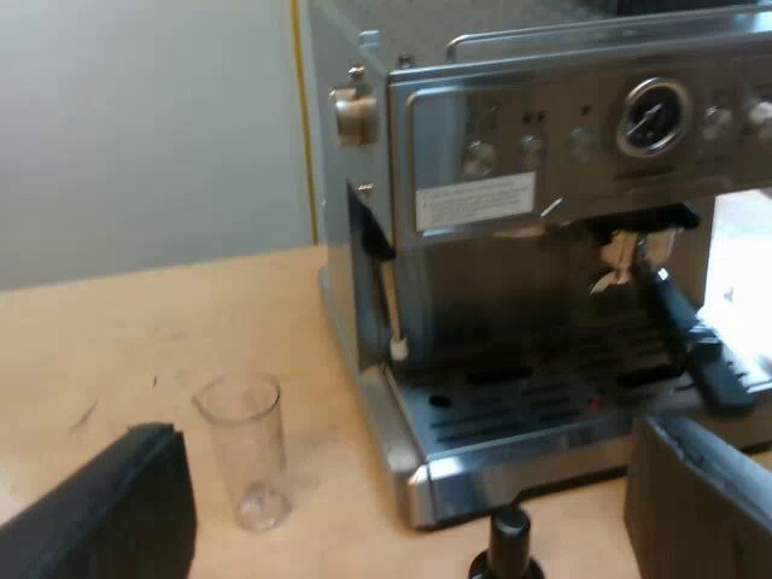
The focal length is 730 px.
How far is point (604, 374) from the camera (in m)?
0.57
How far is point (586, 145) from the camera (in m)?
0.40
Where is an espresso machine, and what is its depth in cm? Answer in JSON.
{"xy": [528, 156], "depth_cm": 39.7}
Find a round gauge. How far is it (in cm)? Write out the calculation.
Location: (658, 107)
Edge pixels: (645, 156), (665, 78)
Span in the image = √((665 - 645)² + (156 - 78)²) = 81 px
Actual span ≈ 4.3 cm
Distance from the camera = focal length · actual span / span in the image = 730 · 4.3 / 81 = 38.8 cm
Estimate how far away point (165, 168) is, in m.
1.19
